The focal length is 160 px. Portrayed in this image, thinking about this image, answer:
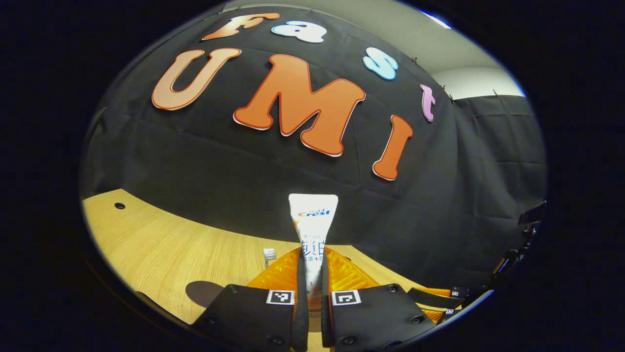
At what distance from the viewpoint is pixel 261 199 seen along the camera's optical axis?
0.48m

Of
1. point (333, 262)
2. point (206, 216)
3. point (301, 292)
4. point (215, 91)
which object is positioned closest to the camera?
point (301, 292)

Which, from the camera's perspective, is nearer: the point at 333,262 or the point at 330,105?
the point at 333,262

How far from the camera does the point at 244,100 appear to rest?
0.38 metres

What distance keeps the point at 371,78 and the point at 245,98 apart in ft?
1.65

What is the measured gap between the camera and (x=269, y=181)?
0.47 meters

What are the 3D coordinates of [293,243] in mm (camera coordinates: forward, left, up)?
(572, 78, -286)

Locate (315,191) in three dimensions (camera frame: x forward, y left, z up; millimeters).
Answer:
(532, -8, -46)

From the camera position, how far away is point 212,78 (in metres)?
0.31

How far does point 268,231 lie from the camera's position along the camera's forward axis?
20.25 inches

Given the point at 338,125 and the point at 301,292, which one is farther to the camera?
the point at 338,125

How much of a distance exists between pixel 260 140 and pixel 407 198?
2.399ft

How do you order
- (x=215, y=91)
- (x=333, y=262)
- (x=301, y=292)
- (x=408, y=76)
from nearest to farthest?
1. (x=301, y=292)
2. (x=333, y=262)
3. (x=215, y=91)
4. (x=408, y=76)

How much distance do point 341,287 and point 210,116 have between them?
20.10 inches

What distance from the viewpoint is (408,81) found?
1.826ft

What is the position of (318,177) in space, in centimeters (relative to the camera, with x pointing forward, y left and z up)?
(52.4, -1.6, 1.0)

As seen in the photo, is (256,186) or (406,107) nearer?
(256,186)

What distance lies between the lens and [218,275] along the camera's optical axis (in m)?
0.24

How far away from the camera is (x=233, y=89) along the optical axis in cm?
35.0

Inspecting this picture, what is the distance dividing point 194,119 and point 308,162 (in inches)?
15.97

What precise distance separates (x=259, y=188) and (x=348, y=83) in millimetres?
533

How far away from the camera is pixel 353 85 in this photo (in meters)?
0.48

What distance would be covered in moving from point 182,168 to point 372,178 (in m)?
0.68
